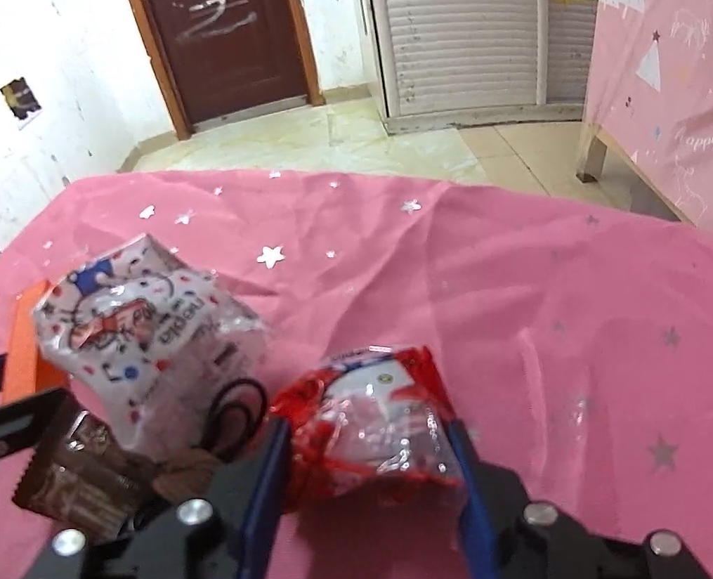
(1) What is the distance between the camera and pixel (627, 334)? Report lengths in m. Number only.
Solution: 0.140
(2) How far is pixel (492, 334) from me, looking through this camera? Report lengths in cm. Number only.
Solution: 15.1
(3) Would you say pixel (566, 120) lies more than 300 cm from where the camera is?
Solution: nope
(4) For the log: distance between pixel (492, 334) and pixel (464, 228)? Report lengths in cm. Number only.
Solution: 6.2
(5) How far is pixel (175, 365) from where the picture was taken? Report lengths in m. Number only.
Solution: 0.122
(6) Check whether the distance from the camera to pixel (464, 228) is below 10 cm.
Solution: nope
